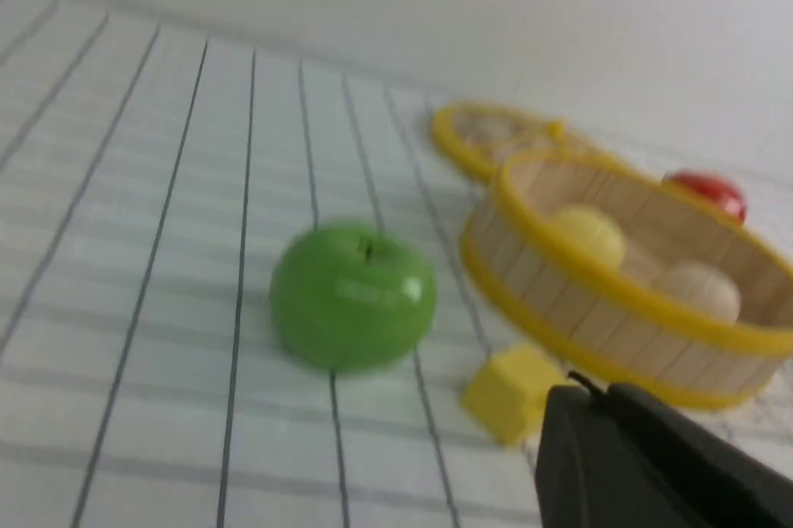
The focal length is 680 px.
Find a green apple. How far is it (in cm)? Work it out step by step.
Pixel: (353, 282)
Opposite edges: (270, 296), (435, 296)
Size in the image = 435 - 270 = 165 px
Real size ≈ 7.6 cm
Distance = focal length * real size / size in the image = 680 * 7.6 / 165 = 31.3 cm
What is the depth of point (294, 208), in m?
0.470
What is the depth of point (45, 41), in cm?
56.7
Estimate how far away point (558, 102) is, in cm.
80.4
